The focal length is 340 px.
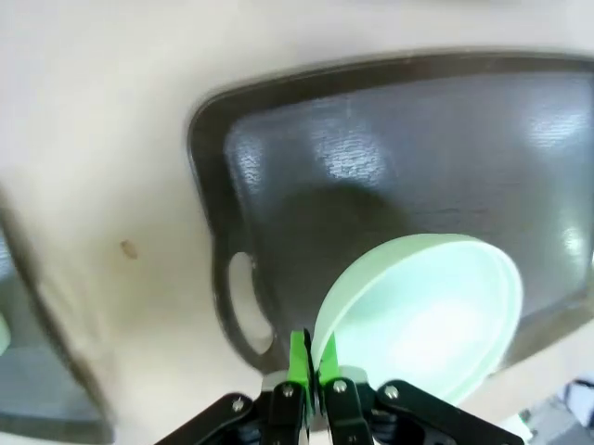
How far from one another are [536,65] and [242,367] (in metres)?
0.345

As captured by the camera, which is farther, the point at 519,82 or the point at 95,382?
the point at 95,382

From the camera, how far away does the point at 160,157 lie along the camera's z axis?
0.636 feet

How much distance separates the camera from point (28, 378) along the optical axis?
0.749ft

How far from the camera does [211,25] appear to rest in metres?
0.172

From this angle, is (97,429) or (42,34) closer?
(42,34)

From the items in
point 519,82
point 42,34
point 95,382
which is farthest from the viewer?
point 95,382

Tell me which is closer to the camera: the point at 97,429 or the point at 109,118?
the point at 109,118

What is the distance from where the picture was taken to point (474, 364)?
16.5 cm

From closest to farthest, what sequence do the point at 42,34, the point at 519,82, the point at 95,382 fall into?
the point at 42,34
the point at 519,82
the point at 95,382

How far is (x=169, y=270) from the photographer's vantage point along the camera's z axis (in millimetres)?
220

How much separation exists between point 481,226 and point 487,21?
6.28 inches

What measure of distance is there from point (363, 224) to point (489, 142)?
11.3cm

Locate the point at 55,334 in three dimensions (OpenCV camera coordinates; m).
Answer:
(-0.194, 0.086, 0.221)

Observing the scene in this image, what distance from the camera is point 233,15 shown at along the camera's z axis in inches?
6.76

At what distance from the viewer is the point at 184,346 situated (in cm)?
24.3

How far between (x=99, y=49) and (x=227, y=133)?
101 mm

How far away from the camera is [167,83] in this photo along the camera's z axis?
0.588ft

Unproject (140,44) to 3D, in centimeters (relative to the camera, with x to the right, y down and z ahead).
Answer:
(-9.1, -11.2, 16.8)

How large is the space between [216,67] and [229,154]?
0.177 feet

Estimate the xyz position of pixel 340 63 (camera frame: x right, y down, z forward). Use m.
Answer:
(0.030, -0.101, 0.186)

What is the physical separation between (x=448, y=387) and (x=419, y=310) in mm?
59

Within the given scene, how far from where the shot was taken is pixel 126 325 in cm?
23.0
